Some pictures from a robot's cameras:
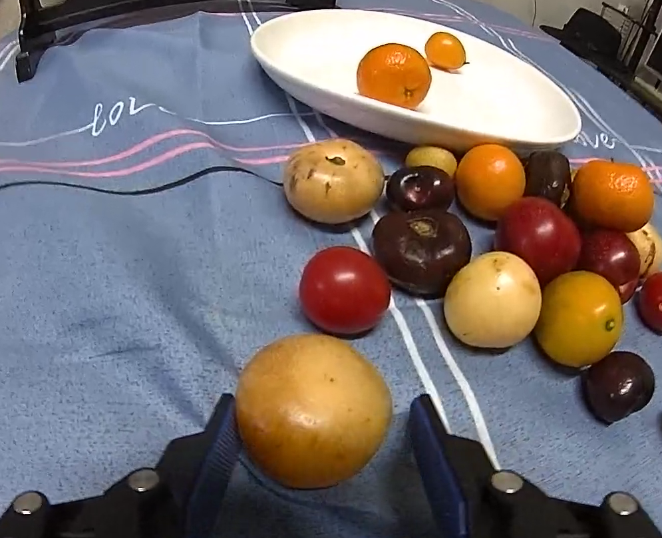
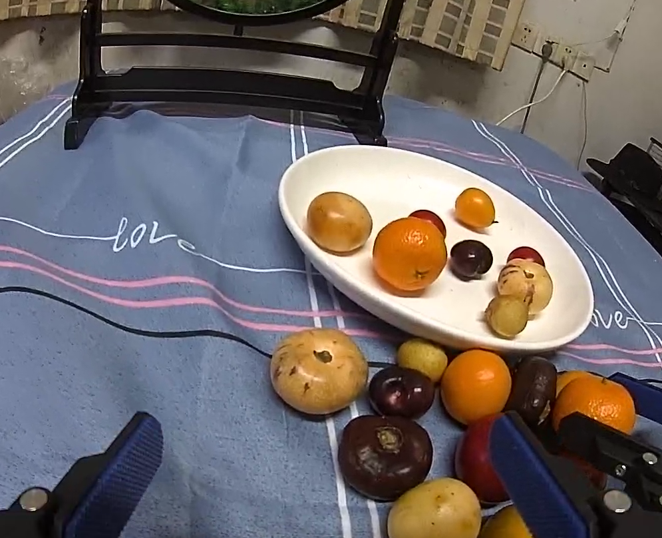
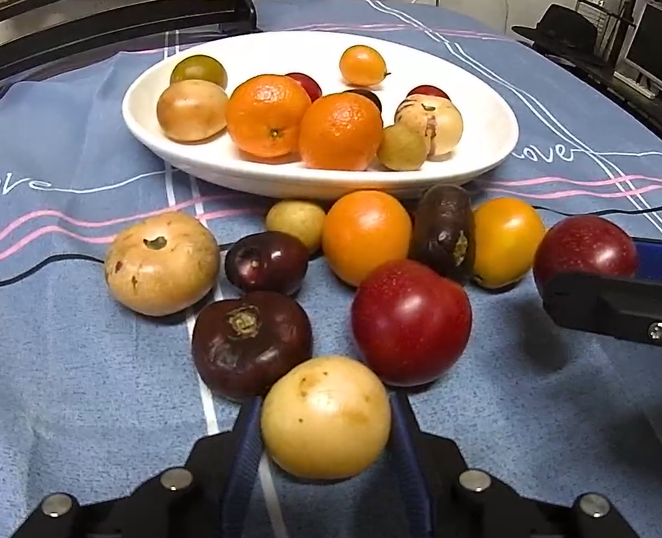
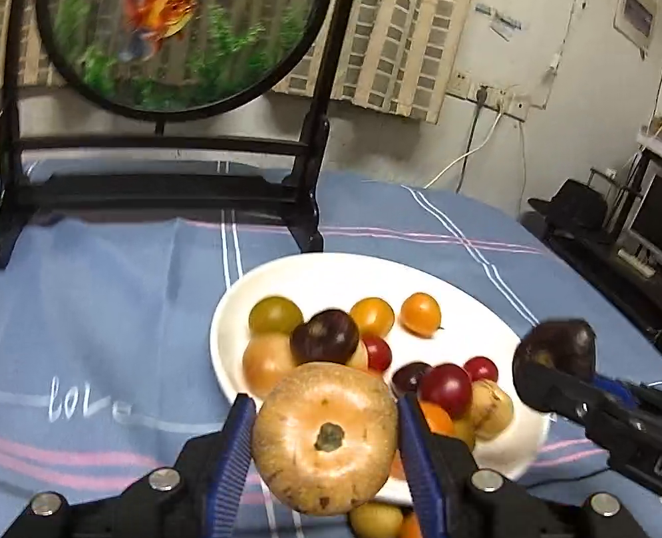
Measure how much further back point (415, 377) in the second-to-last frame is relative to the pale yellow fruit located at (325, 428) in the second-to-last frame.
29 millimeters.
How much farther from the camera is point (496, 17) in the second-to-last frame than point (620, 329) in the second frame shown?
809 millimeters.
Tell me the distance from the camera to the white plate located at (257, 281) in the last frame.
325 millimeters.
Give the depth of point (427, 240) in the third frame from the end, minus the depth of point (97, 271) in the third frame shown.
83 millimeters.
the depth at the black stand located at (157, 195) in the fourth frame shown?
411 millimeters.
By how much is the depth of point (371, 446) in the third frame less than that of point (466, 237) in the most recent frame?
454 millimeters.
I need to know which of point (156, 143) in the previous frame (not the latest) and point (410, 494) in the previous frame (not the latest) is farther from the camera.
Point (156, 143) in the previous frame (not the latest).
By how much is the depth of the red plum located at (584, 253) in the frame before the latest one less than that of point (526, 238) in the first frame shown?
48 millimeters.
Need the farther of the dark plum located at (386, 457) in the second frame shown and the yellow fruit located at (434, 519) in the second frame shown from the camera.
The dark plum.
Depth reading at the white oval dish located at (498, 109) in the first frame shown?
297 millimeters.
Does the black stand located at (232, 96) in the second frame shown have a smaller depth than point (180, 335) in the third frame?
No.
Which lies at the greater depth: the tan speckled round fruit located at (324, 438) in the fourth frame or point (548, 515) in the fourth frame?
The tan speckled round fruit located at (324, 438) in the fourth frame.
